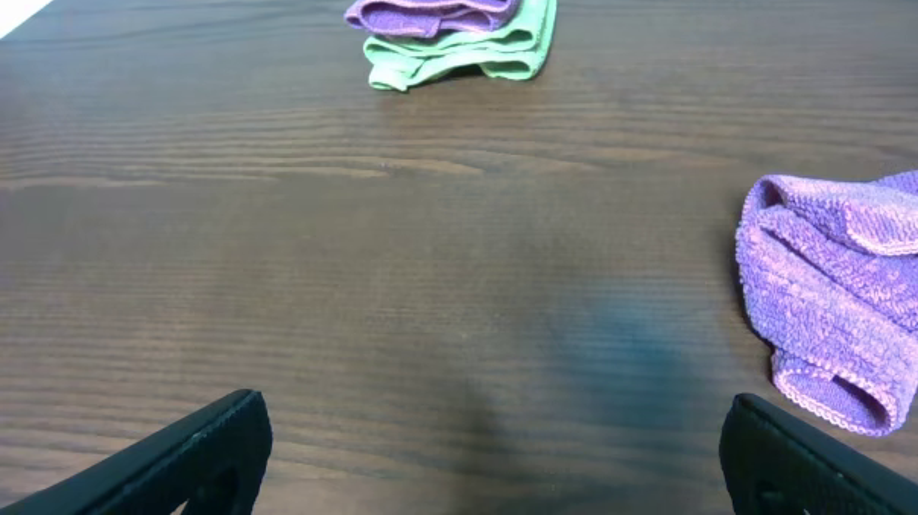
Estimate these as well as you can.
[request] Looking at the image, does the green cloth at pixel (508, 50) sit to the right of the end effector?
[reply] yes
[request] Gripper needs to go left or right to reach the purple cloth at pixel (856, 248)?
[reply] right
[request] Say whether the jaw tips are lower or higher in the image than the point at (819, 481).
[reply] higher
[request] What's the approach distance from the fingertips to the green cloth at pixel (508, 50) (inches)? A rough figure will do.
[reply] 12 inches
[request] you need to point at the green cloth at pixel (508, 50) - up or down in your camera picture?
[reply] up
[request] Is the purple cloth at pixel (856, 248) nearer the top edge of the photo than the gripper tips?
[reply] yes
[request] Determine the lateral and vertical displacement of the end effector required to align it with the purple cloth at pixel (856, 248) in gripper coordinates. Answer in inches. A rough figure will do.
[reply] 6 inches to the right and 1 inch down
